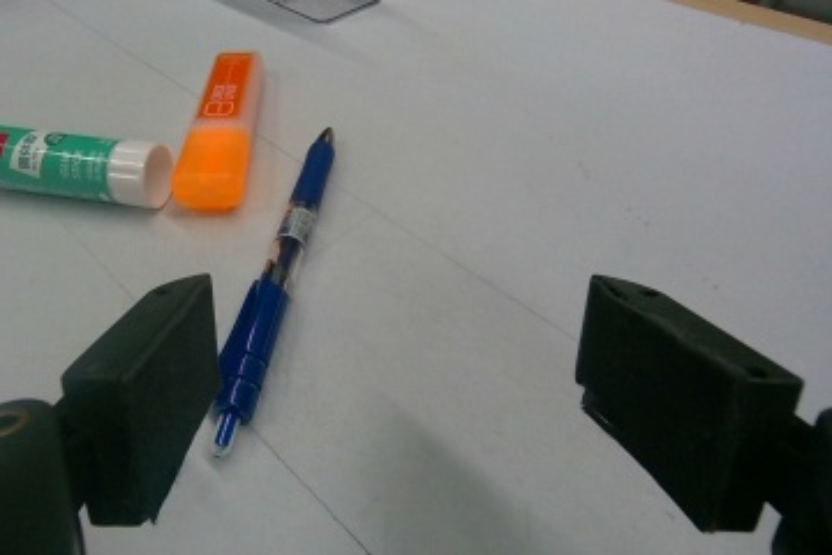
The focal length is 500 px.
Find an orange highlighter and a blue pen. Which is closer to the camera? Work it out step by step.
Orange highlighter: pixel (209, 179), depth ≈ 18.9 cm
Blue pen: pixel (250, 345), depth ≈ 15.1 cm
Comparison: 15.1 < 18.9
Answer: blue pen
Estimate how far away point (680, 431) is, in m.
0.07
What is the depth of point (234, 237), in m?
0.19
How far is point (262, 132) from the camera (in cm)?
23.7
